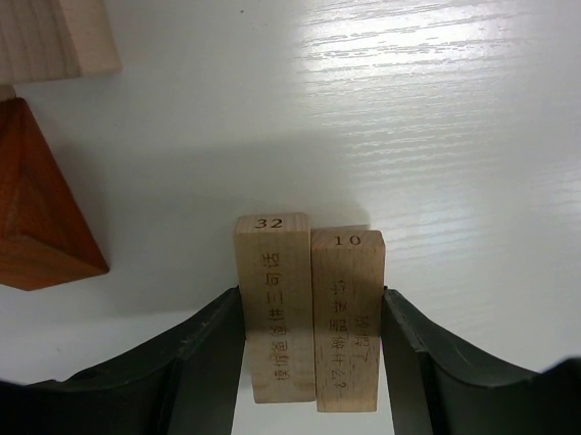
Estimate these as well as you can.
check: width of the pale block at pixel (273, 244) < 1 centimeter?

No.

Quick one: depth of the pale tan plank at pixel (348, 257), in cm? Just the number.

13.1

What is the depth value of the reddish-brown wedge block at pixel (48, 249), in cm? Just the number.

11.3

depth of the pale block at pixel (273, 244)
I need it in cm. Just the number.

12.7

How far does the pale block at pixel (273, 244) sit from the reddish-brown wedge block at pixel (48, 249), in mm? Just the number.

64

